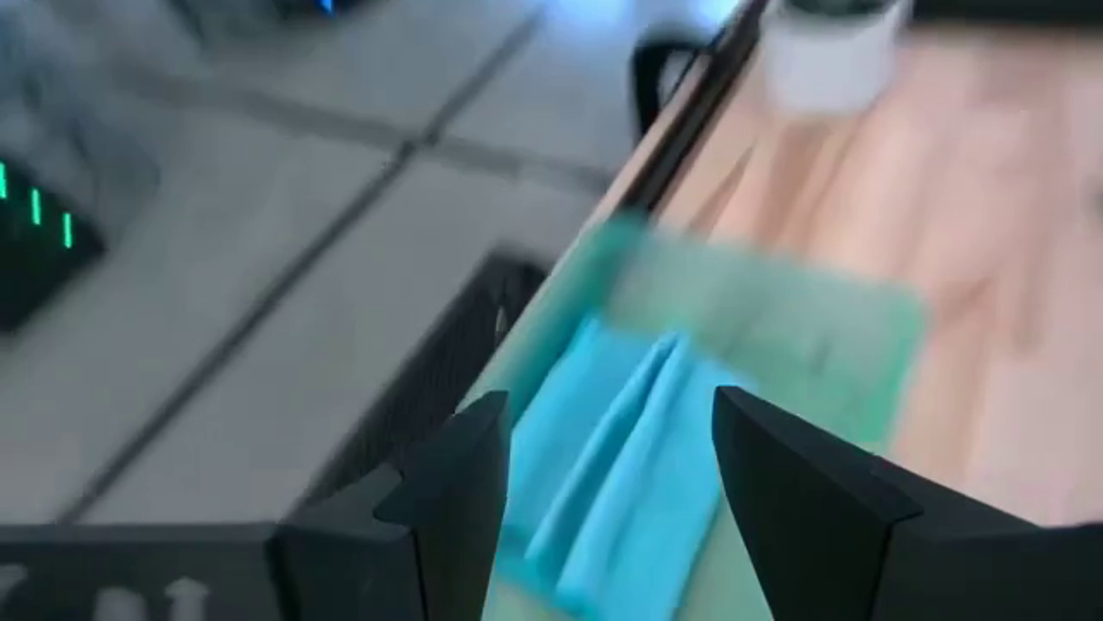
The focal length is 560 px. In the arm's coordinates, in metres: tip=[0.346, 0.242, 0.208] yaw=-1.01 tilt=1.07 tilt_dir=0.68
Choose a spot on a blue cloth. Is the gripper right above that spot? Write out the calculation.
Blue cloth: at (614, 476)
Going straight down, the gripper lands: below the picture
Offset right in the picture ≈ -0.017 m
Offset up in the picture ≈ 0.058 m
Picture right, in the arm's axes = (cos(yaw), sin(yaw)) = (cos(-1.01), sin(-1.01)) = (0.532, -0.847)
Picture up, in the arm's axes = (-sin(yaw), cos(yaw)) = (0.847, 0.532)
Move = offset right * picture right + offset up * picture up = -0.017 * (0.532, -0.847) + 0.058 * (0.847, 0.532) = (0.040, 0.045) m
New position = tip + move = (0.346, 0.242) + (0.040, 0.045) = (0.386, 0.287) m
Length of the move = sqrt(0.040^2 + 0.045^2) = 0.060 m
Lined up (within 0.02 m)? 0.060 >= 0.02, so no
